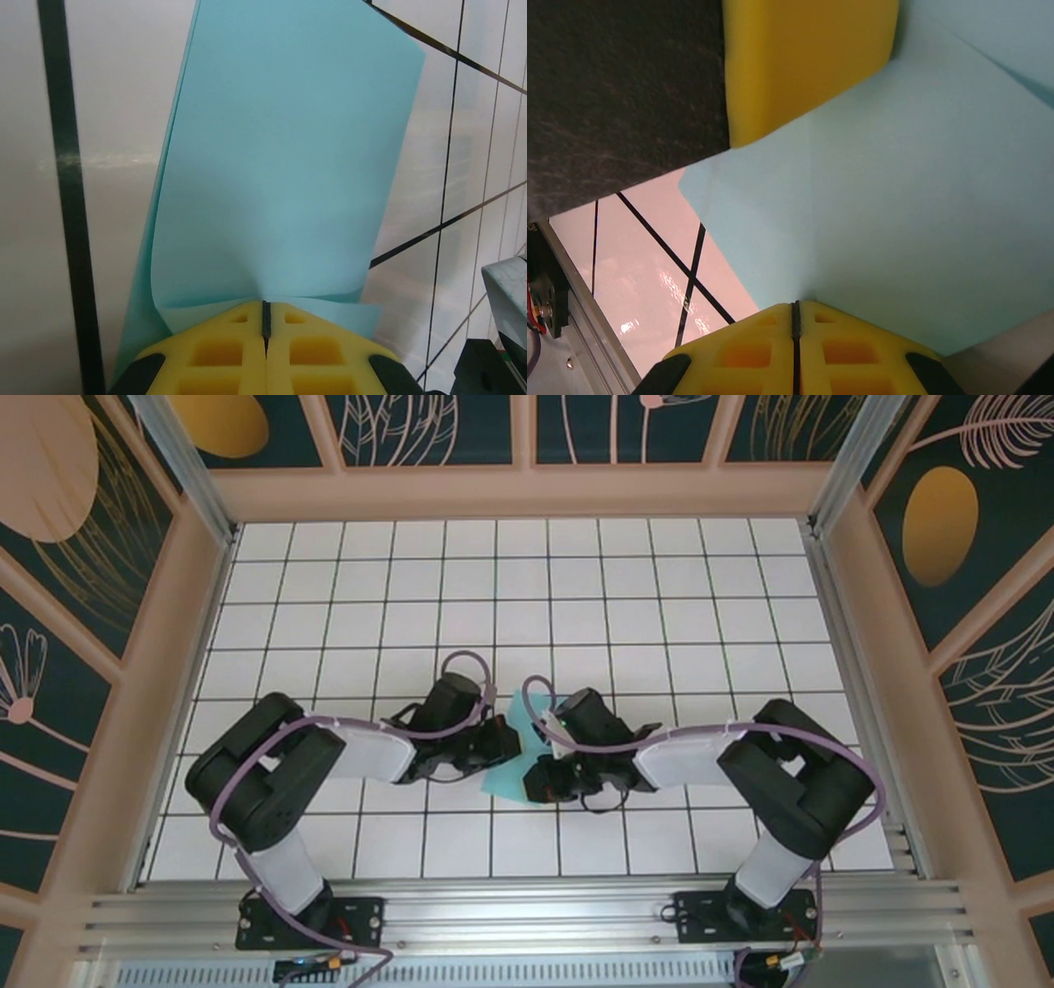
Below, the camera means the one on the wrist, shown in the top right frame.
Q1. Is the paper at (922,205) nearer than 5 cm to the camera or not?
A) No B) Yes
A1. A

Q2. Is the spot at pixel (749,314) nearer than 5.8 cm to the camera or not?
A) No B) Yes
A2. A

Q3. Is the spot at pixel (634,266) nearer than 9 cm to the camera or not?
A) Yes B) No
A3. B

